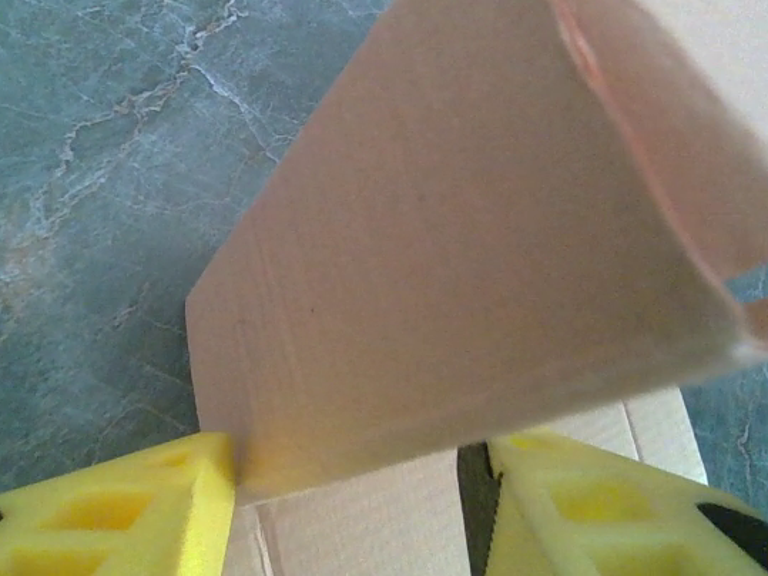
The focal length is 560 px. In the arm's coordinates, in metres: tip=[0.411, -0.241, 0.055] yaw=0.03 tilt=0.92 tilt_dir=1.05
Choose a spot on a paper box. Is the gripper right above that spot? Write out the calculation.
Paper box: pixel (459, 218)
Going straight down, the gripper lands at: (250, 434)
Error right in the picture ≈ -0.015 m (measured parallel to the ground, though from here the point appears right of the landing spot)
Error up in the picture ≈ 0.023 m
Picture right, in the arm's axes = (cos(yaw), sin(yaw)) = (cos(0.03), sin(0.03)) = (1.000, 0.030)
Picture up, in the arm's axes = (-sin(yaw), cos(yaw)) = (-0.030, 1.000)
Move = error right * picture right + error up * picture up = -0.015 * (1.000, 0.030) + 0.023 * (-0.030, 1.000) = (-0.016, 0.023) m
Target = tip + move = (0.411, -0.241) + (-0.016, 0.023) = (0.395, -0.218) m
Length of the move = sqrt((-0.016)^2 + 0.023^2) = 0.028 m
Lined up (within 0.02 m)? 0.028 >= 0.02, so no
